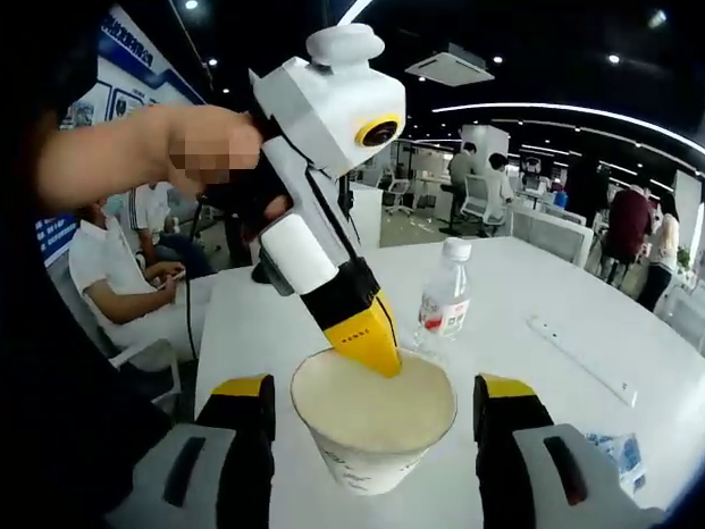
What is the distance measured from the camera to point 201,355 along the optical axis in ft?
1.005

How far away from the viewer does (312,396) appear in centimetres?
8.5

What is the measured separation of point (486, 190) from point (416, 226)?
1.349 meters

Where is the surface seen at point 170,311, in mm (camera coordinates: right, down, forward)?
(-667, 165, 679)

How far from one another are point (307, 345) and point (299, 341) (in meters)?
0.017

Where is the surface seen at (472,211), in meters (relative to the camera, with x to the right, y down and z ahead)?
(1.650, -0.742, 2.968)

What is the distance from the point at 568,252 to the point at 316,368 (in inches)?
45.08

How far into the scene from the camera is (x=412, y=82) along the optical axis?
11.703 feet

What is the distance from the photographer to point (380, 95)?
0.311 feet

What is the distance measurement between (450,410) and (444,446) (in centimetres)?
19.2

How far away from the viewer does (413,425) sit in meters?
0.075

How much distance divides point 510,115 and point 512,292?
17.975ft

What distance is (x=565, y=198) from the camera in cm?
208.2

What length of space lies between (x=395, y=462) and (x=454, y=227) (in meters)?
3.983

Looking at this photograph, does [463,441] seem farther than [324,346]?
No

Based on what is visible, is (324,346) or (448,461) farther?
(324,346)

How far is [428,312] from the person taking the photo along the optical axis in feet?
0.928

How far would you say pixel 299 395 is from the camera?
0.084 metres

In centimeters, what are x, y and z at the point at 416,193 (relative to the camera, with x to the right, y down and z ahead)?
(129.1, -146.7, 466.7)

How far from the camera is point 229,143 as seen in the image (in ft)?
0.272

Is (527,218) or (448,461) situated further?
(527,218)

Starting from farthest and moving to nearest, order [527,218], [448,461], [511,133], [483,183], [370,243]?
[511,133]
[483,183]
[370,243]
[527,218]
[448,461]

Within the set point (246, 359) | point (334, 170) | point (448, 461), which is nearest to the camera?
point (334, 170)
